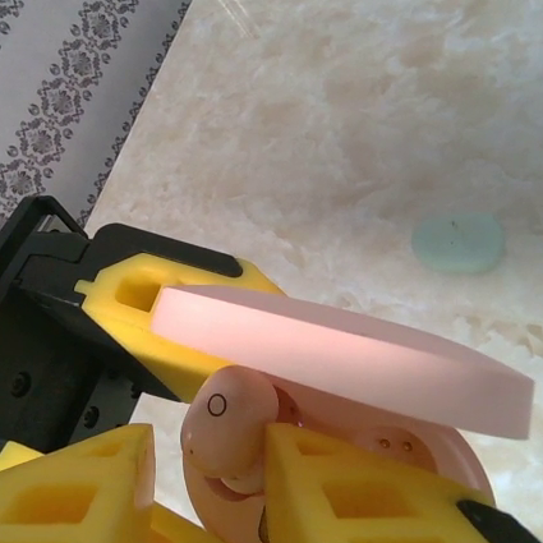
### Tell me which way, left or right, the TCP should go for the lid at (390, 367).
Right, I think.

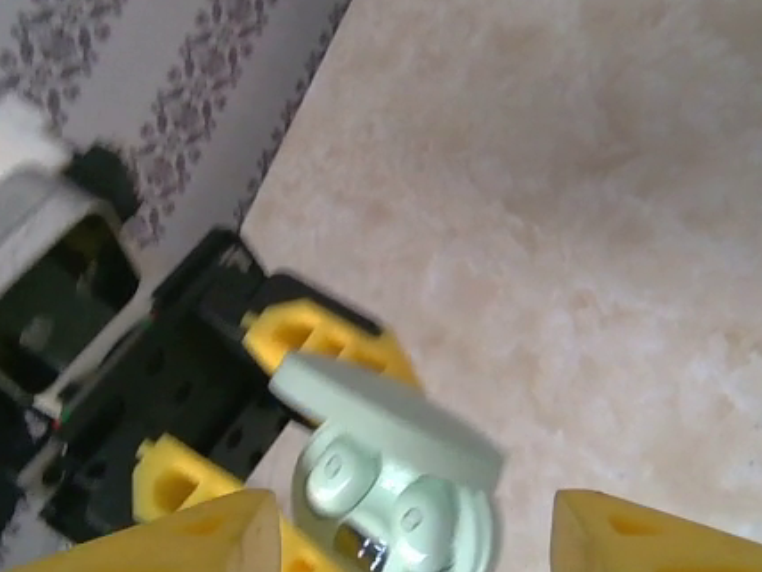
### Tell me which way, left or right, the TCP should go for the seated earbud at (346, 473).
Left, I think.

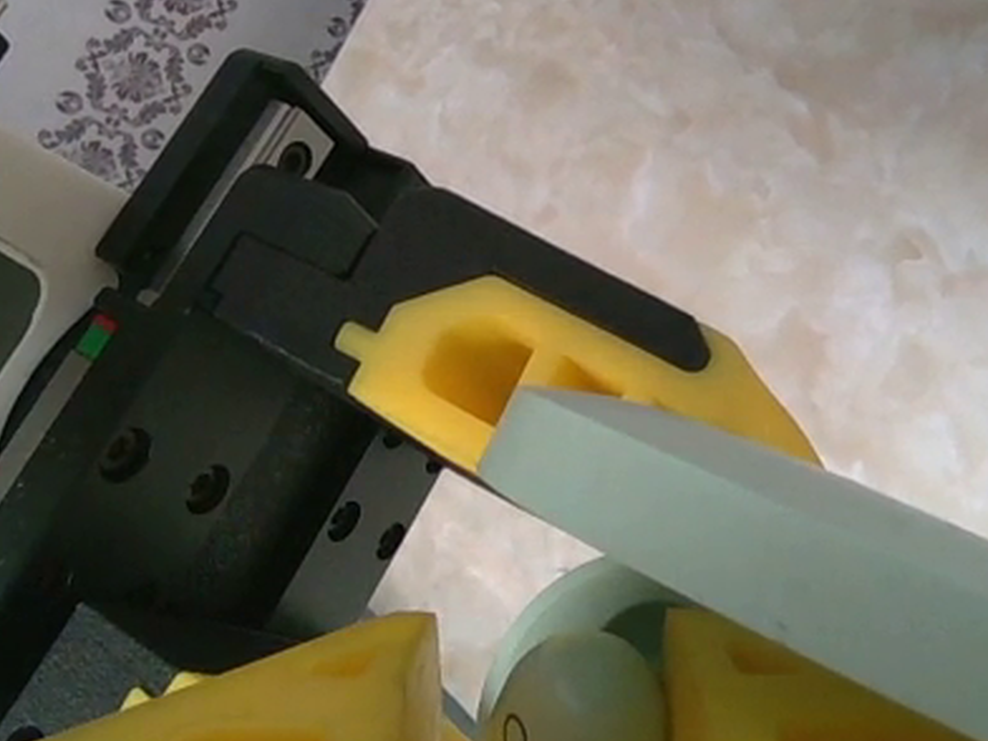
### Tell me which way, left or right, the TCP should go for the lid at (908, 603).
Right, I think.

